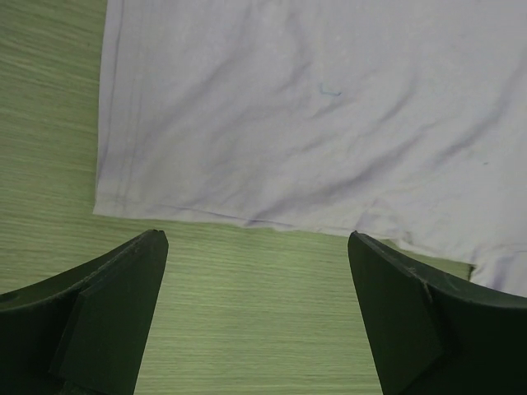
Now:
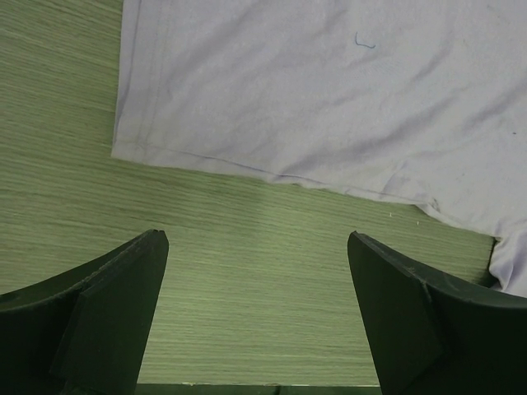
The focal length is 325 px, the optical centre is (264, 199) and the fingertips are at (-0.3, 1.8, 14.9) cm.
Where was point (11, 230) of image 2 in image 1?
[5, 283]
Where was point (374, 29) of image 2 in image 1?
[339, 77]
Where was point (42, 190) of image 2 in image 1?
[31, 246]
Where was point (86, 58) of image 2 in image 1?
[68, 126]
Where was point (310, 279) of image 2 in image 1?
[288, 313]
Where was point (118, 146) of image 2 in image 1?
[99, 204]
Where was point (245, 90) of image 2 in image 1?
[216, 144]
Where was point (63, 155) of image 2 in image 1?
[50, 213]
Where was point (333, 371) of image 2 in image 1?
out of view
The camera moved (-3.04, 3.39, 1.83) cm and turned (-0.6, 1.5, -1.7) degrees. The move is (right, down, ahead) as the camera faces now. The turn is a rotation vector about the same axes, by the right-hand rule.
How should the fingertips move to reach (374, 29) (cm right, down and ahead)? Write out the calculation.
In image 1: (339, 77)
Lens distortion: small
With the camera's turn undone = (339, 77) rotated by (0.6, -1.5, 1.7) degrees = (334, 76)
Shift in y = 76 - 29 = 47 px
Pixels from centre = 76 - 199 = -123 px
Depth = (focal length × move down - pixels from centre × move ahead) / shift = (325 × 3.39 - (-123) × 1.83) / 47 = (1101.75 - (-225.09)) / 47 = 1326.84 / 47 = 28.2 cm
Right of the camera ≈ 9.6 cm
Down from the camera ≈ -15.0 cm
Offset = (right, down, depth) - fingertips = (9.6, -15.0, 28.2) - (-0.3, 1.8, 14.9) = (9.9, -16.8, 13.3) cm
Between the fingers? no
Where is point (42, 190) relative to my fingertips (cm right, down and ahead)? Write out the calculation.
In image 1: (31, 246)
Lens distortion: small
With the camera's turn undone = (31, 246) rotated by (0.6, -1.5, 1.7) degrees = (17, 236)
Shift in y = 236 - 190 = 46 px
Pixels from centre = 236 - 199 = 37 px
Depth = (focal length × move down - pixels from centre × move ahead) / shift = (325 × 3.39 - 37 × 1.83) / 46 = (1101.75 - 67.71) / 46 = 1034.04 / 46 = 22.5 cm
Right of the camera ≈ -15.6 cm
Down from the camera ≈ -0.6 cm
Offset = (right, down, depth) - fingertips = (-15.6, -0.6, 22.5) - (-0.3, 1.8, 14.9) = (-15.3, -2.4, 7.6) cm
Between the fingers? no
